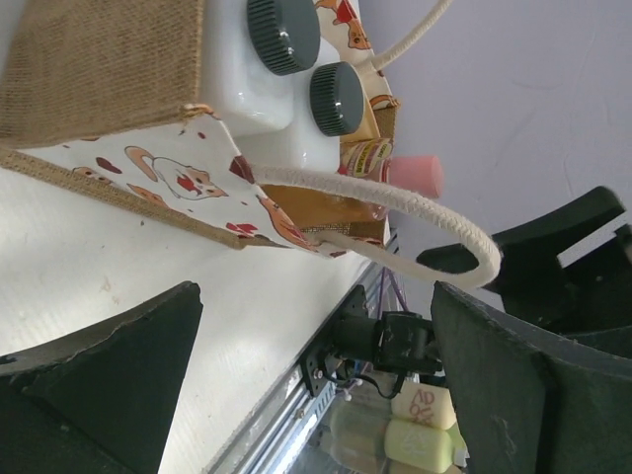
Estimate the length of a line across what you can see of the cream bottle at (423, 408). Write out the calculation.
Real size: about 7.8 cm
Opposite edges: (420, 422), (430, 385)
Size in the image = sqrt((430 - 420)^2 + (422 - 385)^2) = 38 px
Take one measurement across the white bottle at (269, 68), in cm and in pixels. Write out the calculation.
Real size: about 4.4 cm
Opposite edges: (201, 68), (310, 68)
Size in the image = 310 - 201 = 109 px
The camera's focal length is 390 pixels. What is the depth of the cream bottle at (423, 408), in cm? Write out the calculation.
Distance = focal length * real size / size in the image = 390 * 7.8 / 38 = 80.1 cm
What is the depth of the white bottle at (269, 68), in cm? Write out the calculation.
Distance = focal length * real size / size in the image = 390 * 4.4 / 109 = 15.7 cm
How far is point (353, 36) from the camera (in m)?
0.280
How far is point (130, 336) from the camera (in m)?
0.097
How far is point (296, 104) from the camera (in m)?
0.183
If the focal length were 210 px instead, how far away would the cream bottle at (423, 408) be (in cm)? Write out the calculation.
Distance = focal length * real size / size in the image = 210 * 7.8 / 38 = 43.1 cm
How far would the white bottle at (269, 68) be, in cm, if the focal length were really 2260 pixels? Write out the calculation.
Distance = focal length * real size / size in the image = 2260 * 4.4 / 109 = 91.2 cm
